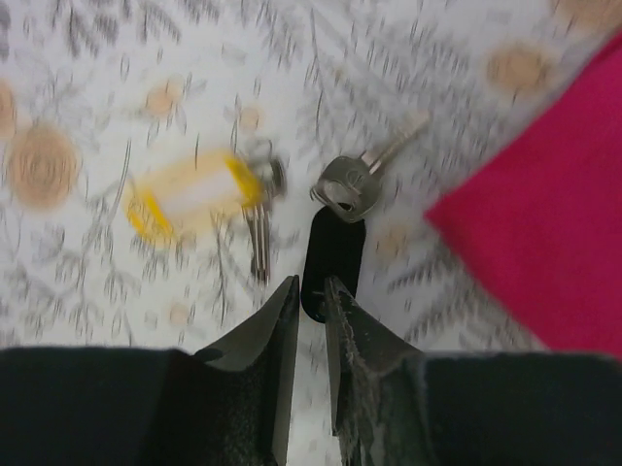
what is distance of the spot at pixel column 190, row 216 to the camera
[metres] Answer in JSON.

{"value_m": 0.163}

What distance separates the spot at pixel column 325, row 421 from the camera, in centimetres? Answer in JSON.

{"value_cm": 15.5}

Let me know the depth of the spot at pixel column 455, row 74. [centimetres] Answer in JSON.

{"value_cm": 14.6}

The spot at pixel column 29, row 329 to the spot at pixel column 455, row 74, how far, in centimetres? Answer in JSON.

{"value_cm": 21.8}

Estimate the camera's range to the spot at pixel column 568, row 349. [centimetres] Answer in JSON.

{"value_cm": 12.9}

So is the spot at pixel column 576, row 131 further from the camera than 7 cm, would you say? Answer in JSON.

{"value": true}

